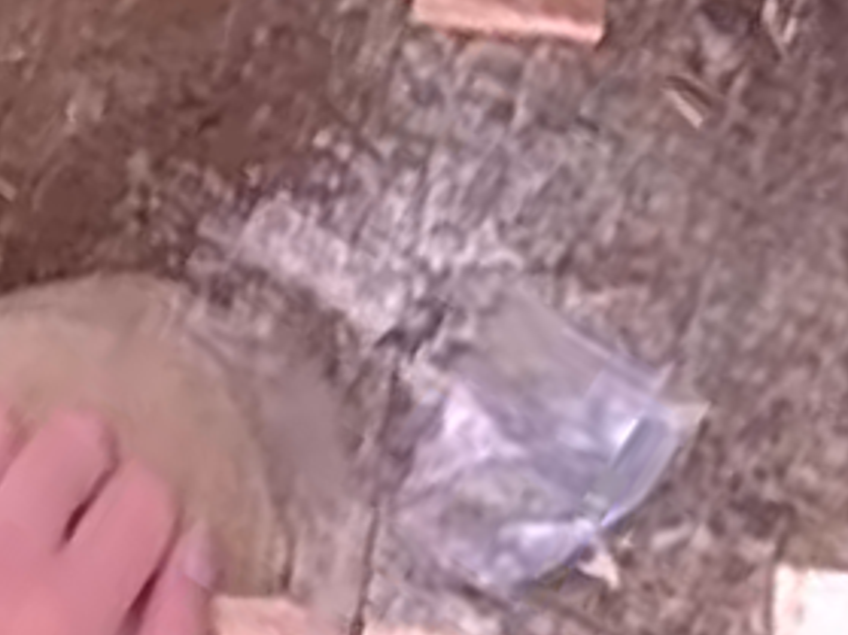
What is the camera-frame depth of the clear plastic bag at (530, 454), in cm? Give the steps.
Opposite edges: (594, 336), (433, 570)
Real size across the line of sight ~ 9.4 cm
Size in pixels = sqrt((594 - 433)**2 + (570 - 336)**2) = 284 px
Focal length ~ 2000 px
Depth = focal length * real size / size in pixels = 2000 * 9.4 / 284 = 66.2 cm
